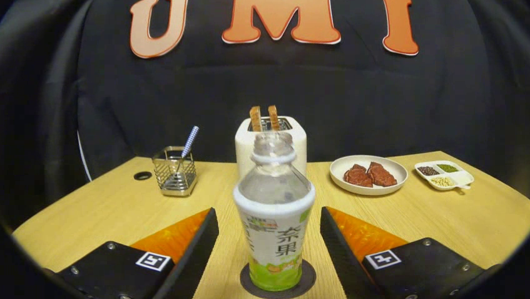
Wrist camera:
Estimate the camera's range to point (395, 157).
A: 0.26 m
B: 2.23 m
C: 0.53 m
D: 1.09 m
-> C: 0.53 m
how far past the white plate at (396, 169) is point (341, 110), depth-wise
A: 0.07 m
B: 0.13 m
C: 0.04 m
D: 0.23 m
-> B: 0.13 m
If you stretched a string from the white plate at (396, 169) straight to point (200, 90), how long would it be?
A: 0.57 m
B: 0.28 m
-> A: 0.57 m
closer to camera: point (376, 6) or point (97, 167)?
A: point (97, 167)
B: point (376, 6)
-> B: point (376, 6)
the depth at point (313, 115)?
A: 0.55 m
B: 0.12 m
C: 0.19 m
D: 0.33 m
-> A: 0.55 m
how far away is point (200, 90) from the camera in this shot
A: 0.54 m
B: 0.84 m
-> A: 0.54 m
